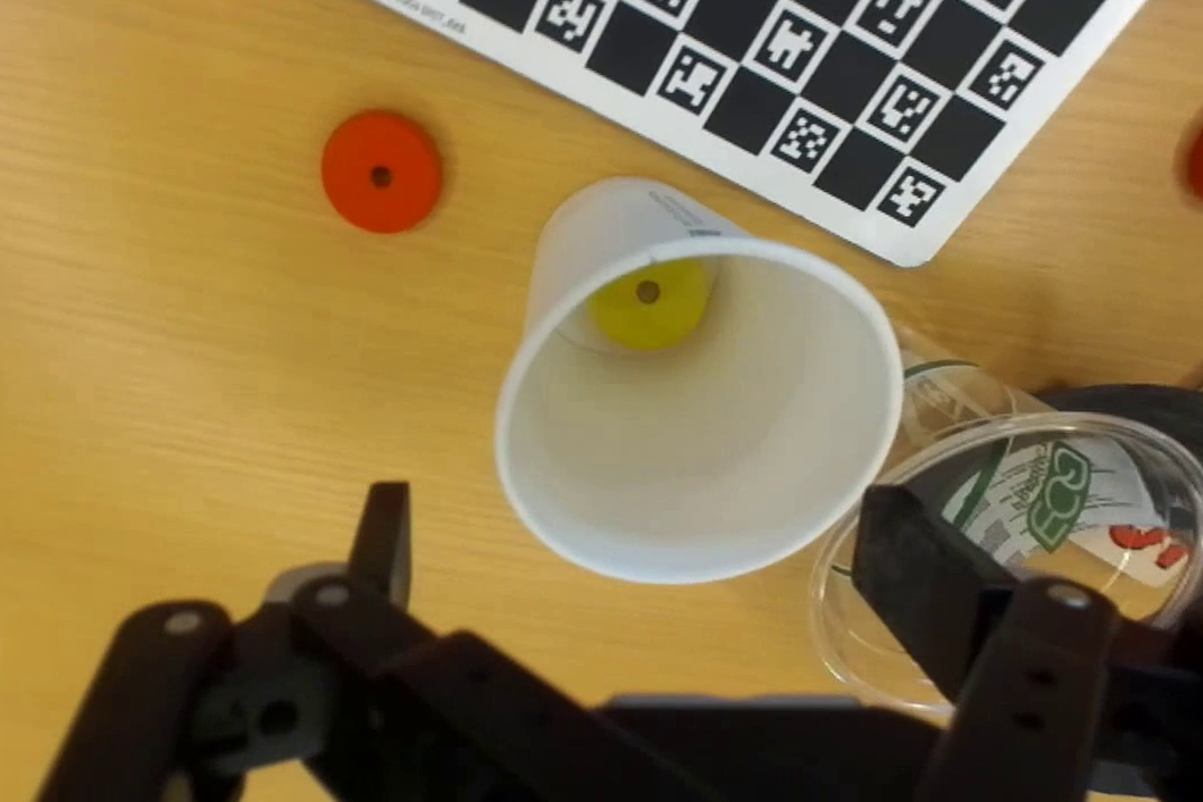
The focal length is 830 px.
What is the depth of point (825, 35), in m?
0.235
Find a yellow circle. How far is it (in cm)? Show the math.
Position in the image: (650, 303)
Edge pixels: (598, 328), (709, 288)
Size in the image = √((709 - 598)² + (328 - 288)²) = 118 px
True size ≈ 3.8 cm
Depth = focal length · true size / size in the image = 830 · 3.8 / 118 = 26.7 cm
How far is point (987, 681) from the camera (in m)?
0.090
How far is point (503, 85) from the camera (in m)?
0.251
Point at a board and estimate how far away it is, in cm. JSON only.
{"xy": [857, 95], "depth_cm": 24.4}
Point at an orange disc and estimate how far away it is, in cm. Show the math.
Position in the image: (382, 161)
Edge pixels: (381, 111), (381, 232)
Size in the image = 232 - 111 = 121 px
True size ≈ 3.6 cm
Depth = focal length · true size / size in the image = 830 · 3.6 / 121 = 24.7 cm
